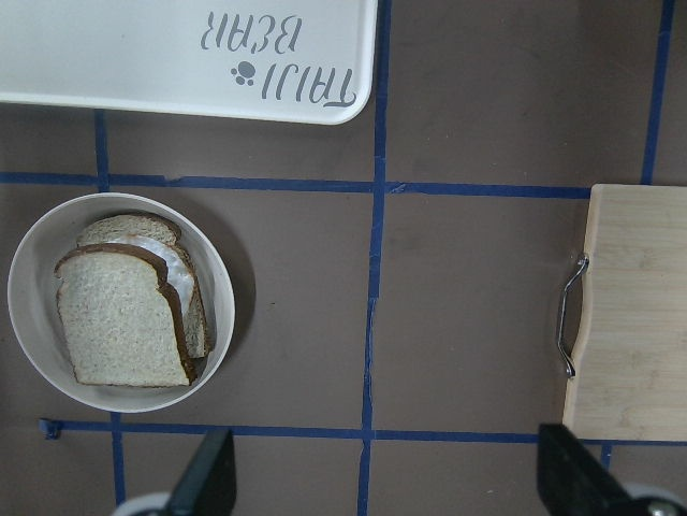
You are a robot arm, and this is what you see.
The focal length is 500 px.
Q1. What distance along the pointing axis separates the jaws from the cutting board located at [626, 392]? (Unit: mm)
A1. 294 mm

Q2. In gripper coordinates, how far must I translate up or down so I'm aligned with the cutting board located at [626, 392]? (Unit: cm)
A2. Down 10.0 cm

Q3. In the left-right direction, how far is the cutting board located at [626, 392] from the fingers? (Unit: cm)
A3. Right 24.8 cm

